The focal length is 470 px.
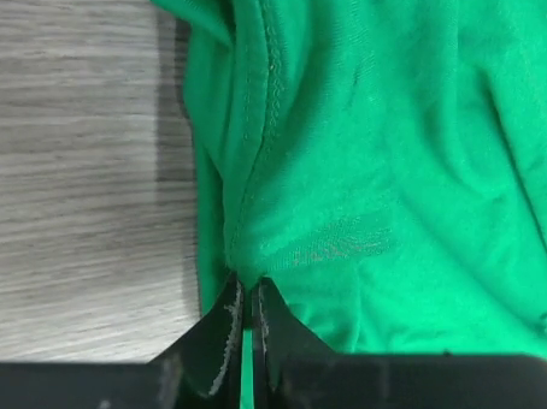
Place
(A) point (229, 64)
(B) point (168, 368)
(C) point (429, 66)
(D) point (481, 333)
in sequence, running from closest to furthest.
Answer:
(B) point (168, 368) < (A) point (229, 64) < (C) point (429, 66) < (D) point (481, 333)

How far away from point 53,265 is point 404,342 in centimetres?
15.5

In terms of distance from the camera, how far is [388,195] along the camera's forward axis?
182 millimetres

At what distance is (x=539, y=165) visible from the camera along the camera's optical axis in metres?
0.211

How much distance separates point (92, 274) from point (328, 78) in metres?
0.095

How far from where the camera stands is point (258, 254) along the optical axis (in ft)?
0.494

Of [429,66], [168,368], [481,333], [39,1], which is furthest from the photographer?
[481,333]

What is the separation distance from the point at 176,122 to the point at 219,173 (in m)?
0.020

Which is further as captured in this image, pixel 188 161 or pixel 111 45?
pixel 188 161

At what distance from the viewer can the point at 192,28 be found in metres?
0.131

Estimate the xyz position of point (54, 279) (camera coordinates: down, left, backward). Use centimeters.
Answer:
(2.3, 6.5, -13.9)

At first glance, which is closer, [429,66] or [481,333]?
[429,66]

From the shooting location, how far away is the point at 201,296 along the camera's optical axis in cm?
16.2

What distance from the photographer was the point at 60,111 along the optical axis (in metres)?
0.124

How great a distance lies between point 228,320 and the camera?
0.100m

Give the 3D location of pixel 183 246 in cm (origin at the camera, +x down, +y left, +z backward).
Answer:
(1.4, 2.9, -15.4)

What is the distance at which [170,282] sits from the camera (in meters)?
0.156

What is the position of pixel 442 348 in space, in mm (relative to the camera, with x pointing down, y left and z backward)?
(70, -83, -229)

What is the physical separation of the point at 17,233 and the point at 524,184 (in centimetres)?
20.4

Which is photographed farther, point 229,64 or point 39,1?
point 229,64

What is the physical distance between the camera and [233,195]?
146mm

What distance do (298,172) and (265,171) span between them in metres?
0.011
